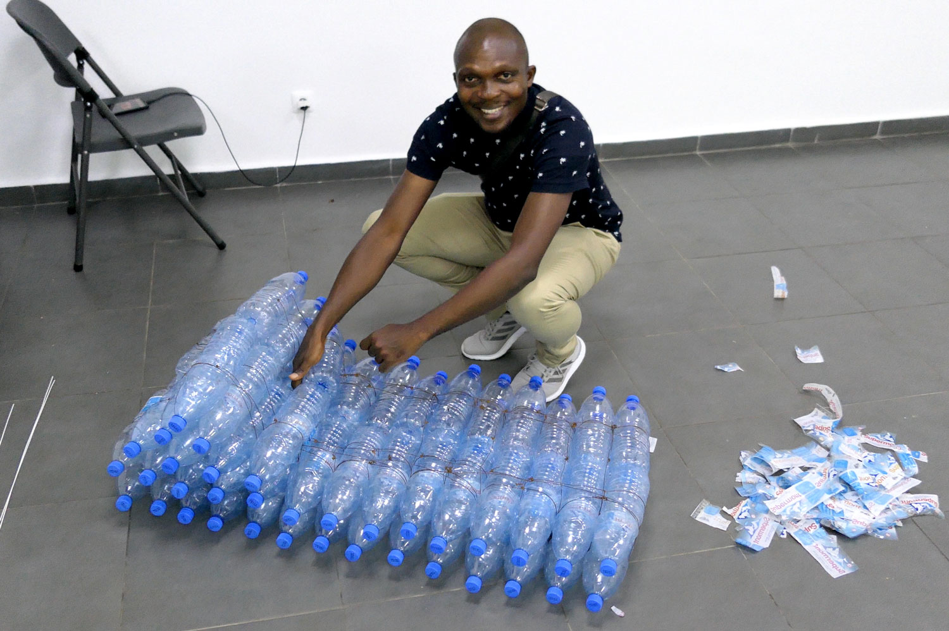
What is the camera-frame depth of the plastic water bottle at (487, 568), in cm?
199.2
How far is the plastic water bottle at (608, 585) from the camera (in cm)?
195.7
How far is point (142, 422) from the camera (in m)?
2.04
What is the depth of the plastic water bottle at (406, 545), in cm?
204.5
